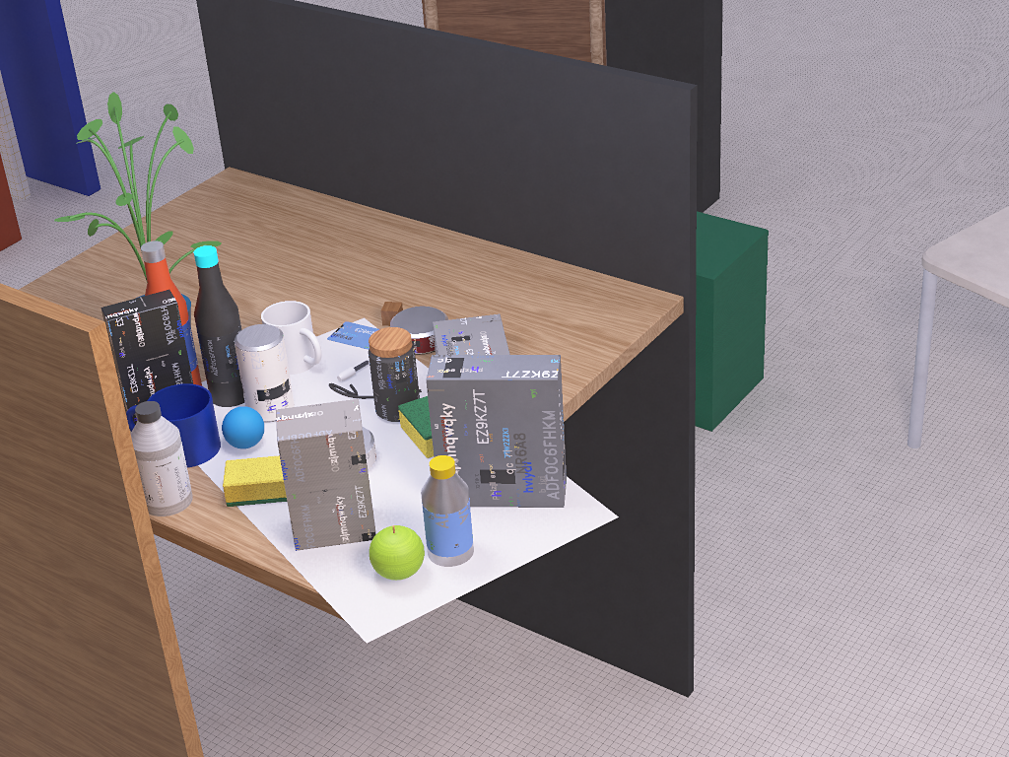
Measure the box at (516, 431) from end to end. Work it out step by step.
Physical size ~ 16.1 cm
Edge pixels: (432, 431), (564, 431)
Apparent size = 564 - 432 = 132 px
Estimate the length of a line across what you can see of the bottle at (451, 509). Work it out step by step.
Physical size ~ 5.6 cm
Edge pixels: (422, 513), (470, 508)
Apparent size = sqrt((470 - 422)**2 + (513 - 508)**2) = 48 px
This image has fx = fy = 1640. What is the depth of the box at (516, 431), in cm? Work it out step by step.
Depth = focal length * physical size / apparent size = 1640 * 16.1 / 132 = 200.0 cm
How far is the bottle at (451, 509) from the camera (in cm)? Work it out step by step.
Depth = focal length * physical size / apparent size = 1640 * 5.6 / 48 = 191.3 cm
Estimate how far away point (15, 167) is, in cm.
464.5
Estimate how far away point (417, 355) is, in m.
2.367
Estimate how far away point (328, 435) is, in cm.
192.5
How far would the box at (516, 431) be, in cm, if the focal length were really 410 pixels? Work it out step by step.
Depth = focal length * physical size / apparent size = 410 * 16.1 / 132 = 50.0 cm
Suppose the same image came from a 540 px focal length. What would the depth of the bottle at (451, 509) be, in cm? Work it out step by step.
Depth = focal length * physical size / apparent size = 540 * 5.6 / 48 = 63.0 cm
